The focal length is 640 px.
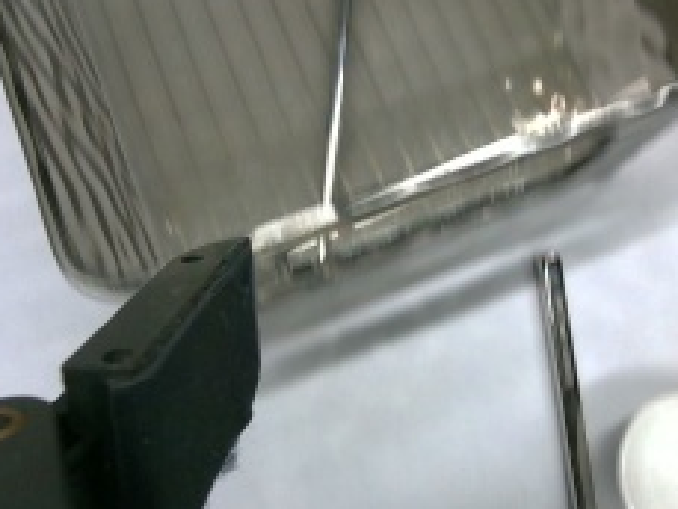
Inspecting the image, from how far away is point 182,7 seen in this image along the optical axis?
21.5 cm

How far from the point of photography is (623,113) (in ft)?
0.412

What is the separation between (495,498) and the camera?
0.183 meters

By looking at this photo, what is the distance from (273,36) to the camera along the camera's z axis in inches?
8.34

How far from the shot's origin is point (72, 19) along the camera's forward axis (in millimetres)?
214

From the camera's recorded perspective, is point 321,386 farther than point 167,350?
Yes

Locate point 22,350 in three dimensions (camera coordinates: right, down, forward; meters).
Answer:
(-0.087, 0.027, 0.194)

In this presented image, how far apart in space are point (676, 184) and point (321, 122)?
0.120 m

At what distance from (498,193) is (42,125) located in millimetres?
105

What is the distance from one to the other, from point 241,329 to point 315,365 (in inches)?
3.90

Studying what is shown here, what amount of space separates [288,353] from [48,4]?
133 mm

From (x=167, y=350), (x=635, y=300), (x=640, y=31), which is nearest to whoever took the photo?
(x=167, y=350)

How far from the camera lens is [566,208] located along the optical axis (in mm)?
200

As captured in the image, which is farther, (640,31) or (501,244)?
(501,244)

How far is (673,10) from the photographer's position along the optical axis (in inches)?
6.07

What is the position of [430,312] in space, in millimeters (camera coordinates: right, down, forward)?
(28, 17, 194)

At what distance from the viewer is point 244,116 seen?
0.676 ft

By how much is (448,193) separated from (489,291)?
0.234 ft

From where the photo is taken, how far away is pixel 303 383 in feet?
0.627

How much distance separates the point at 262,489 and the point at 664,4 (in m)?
0.171

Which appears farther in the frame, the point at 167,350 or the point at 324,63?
the point at 324,63

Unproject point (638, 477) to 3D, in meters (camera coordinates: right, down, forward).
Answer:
(0.087, 0.065, 0.178)

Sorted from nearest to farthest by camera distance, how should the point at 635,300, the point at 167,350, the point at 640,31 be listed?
the point at 167,350
the point at 640,31
the point at 635,300
